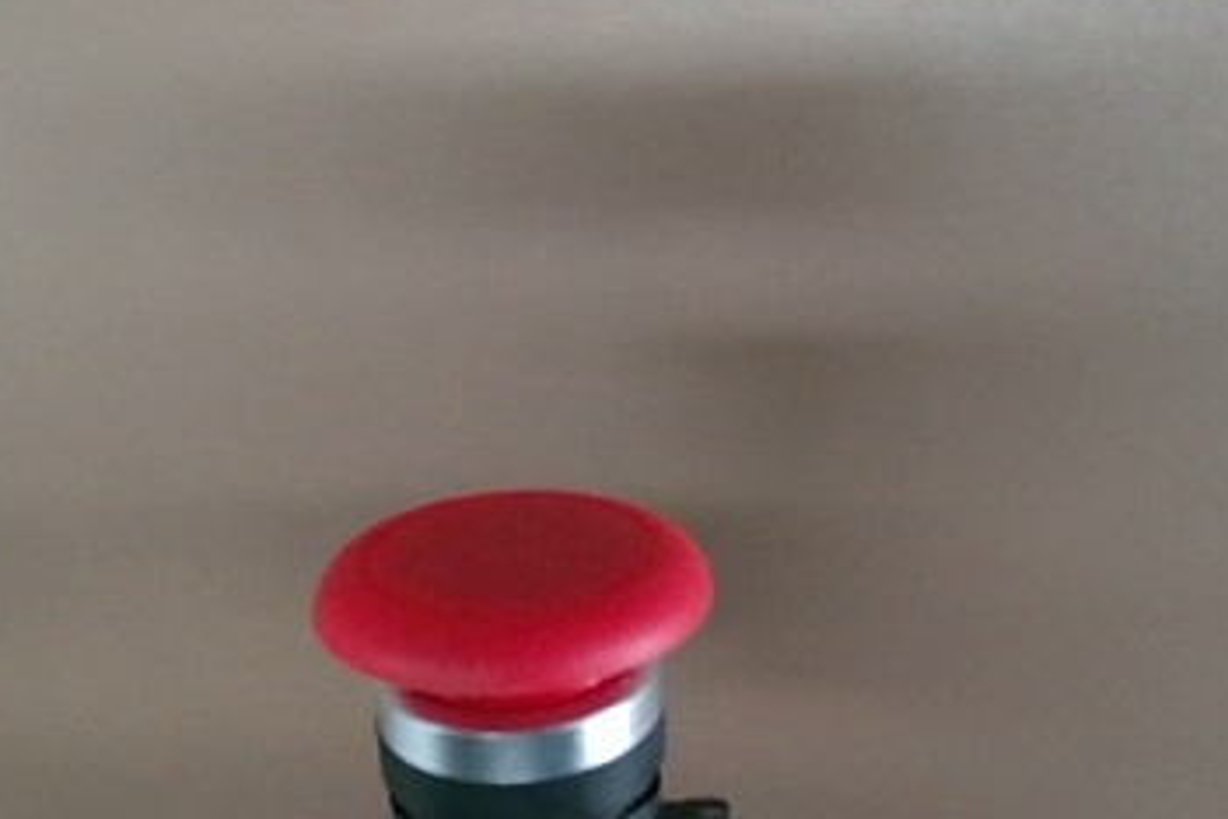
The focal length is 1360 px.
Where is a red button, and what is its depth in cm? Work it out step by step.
Pixel: (509, 607)
Endpoints: (316, 609), (708, 609)
Span in the image = 708 - 316 = 392 px
True span ~ 4.0 cm
Depth = focal length * true span / span in the image = 1360 * 4.0 / 392 = 13.9 cm
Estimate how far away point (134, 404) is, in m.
0.330
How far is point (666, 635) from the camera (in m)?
0.135
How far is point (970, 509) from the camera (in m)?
0.314
